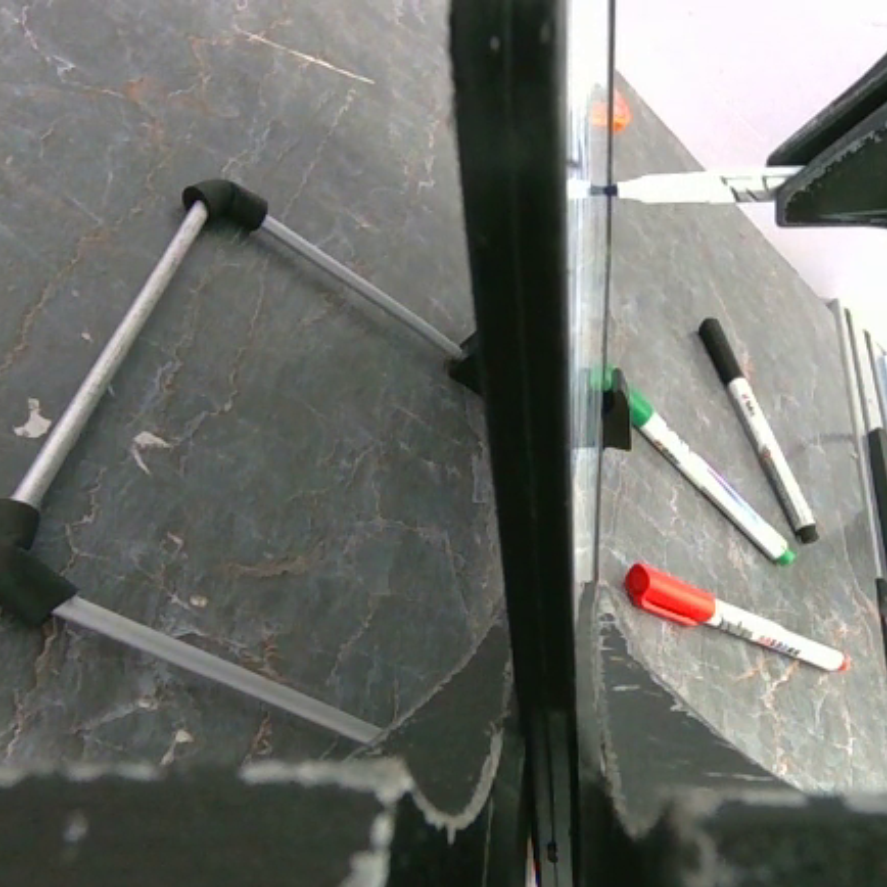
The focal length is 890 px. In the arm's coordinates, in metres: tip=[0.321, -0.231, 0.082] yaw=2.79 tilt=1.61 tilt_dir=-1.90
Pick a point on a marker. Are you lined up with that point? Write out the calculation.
Marker: at (712, 332)
Going straight down, the gripper lands at: (316, 771)
Offset right in the picture ≈ 0.190 m
Offset up in the picture ≈ 0.322 m
Picture right, in the arm's axes = (cos(yaw), sin(yaw)) = (cos(2.79), sin(2.79)) = (-0.939, 0.344)
Picture up, in the arm's axes = (-sin(yaw), cos(yaw)) = (-0.344, -0.939)
Move = offset right × picture right + offset up × picture up = 0.190 × (-0.939, 0.344) + 0.322 × (-0.344, -0.939) = (-0.289, -0.237) m
New position = tip + move = (0.321, -0.231) + (-0.289, -0.237) = (0.032, -0.468) m
Distance to move = √((-0.289)² + (-0.237)²) = 0.374 m
Lined up (within 0.02 m)? 0.374 ≥ 0.02, so no
